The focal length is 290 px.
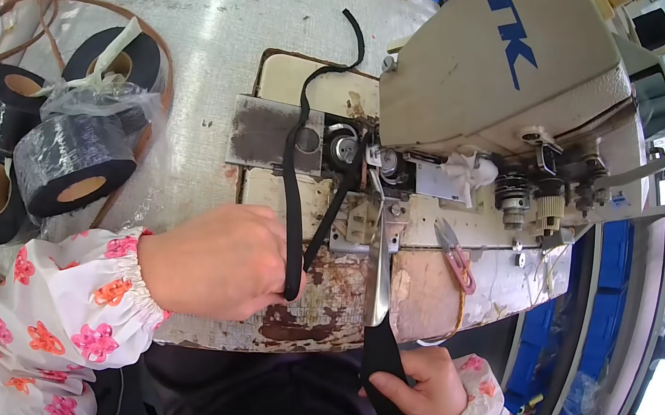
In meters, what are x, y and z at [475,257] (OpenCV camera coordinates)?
(0.190, 0.068, 0.344)

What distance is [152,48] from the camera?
6.47 inches

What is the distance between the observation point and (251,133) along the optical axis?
0.23m

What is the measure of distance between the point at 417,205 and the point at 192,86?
0.25 m

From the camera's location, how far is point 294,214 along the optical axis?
18.1cm

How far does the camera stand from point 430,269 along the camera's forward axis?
0.30 meters

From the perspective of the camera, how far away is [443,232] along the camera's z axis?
1.022 ft

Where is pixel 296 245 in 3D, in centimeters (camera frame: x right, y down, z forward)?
(-2.2, 2.3, 17.3)

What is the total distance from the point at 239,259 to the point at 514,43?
0.18 m

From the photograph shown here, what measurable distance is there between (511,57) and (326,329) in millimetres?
254

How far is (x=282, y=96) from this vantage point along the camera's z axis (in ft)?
0.81

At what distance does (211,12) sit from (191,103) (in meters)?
0.11

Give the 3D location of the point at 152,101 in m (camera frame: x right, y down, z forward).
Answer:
(-0.083, -0.049, 0.108)

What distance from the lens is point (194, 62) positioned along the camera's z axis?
215 millimetres

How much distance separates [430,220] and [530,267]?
11.16 inches

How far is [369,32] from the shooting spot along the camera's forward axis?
0.30 metres

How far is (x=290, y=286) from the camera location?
170 mm
